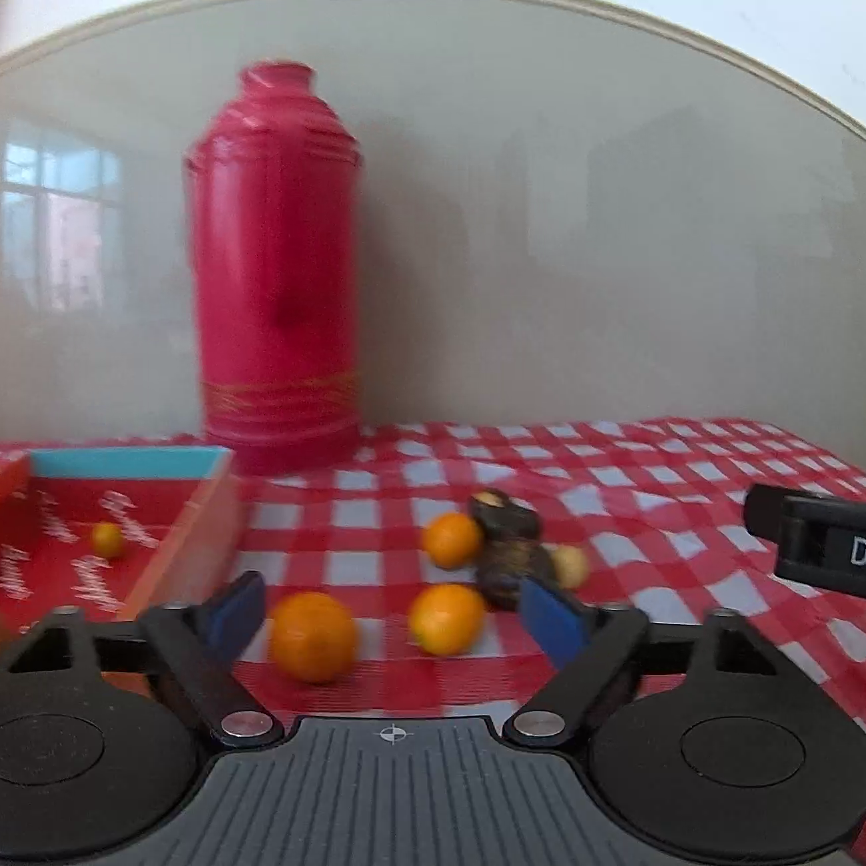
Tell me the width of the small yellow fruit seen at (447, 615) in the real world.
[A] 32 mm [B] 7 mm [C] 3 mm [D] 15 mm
A
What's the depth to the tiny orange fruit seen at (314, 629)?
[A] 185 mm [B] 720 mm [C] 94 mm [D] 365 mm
A
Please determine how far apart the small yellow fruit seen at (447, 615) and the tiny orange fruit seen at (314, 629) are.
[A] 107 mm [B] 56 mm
B
